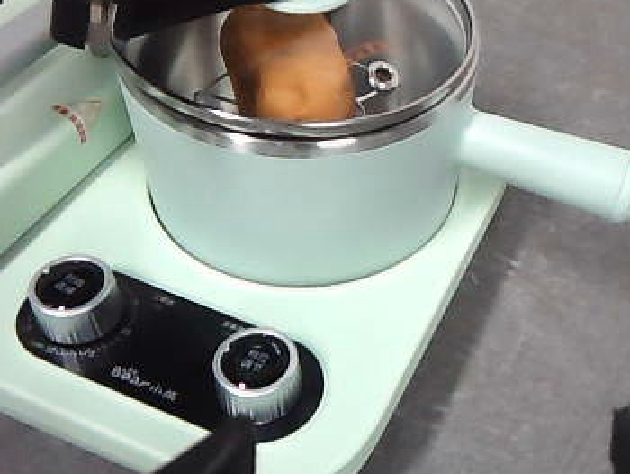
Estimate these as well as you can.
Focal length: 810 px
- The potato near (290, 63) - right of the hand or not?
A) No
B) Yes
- A) No
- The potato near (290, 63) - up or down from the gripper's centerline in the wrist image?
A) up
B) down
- A) up
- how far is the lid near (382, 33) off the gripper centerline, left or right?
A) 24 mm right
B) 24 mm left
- B) 24 mm left
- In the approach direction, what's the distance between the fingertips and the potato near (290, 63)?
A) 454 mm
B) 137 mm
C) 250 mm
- C) 250 mm
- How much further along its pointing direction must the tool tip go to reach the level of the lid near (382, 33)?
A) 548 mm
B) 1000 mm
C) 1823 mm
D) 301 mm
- D) 301 mm
